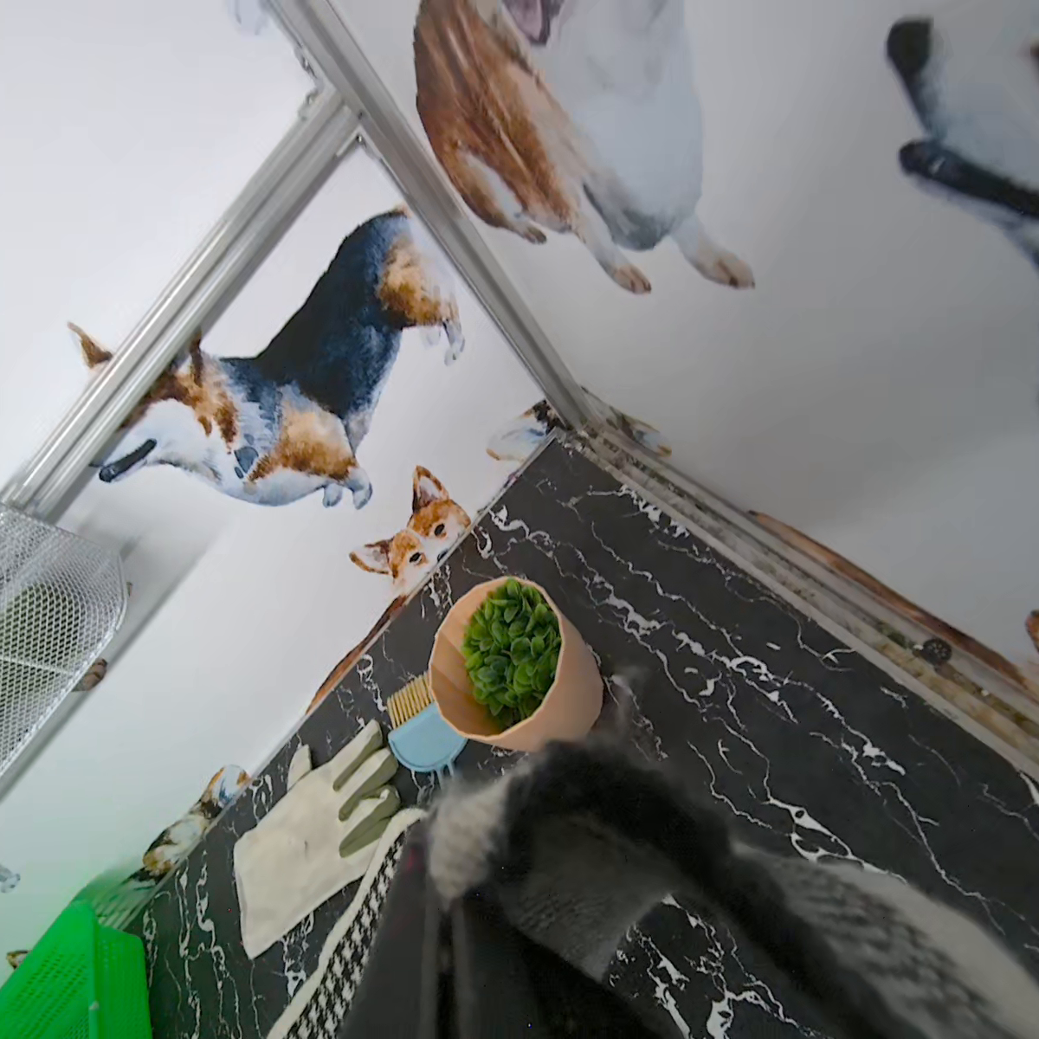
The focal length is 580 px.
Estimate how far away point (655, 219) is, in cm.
33.7
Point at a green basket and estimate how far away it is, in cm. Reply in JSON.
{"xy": [92, 961], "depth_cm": 68.5}
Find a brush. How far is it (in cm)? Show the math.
Pixel: (427, 745)
Edge pixels: (397, 692), (444, 772)
Apparent size = √((444 − 397)² + (772 − 692)²) = 93 px
Physical size ≈ 11.0 cm
Depth = focal length × physical size / apparent size = 580 × 11.0 / 93 = 68.6 cm
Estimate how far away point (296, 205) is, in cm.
50.9
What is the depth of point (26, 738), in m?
0.495
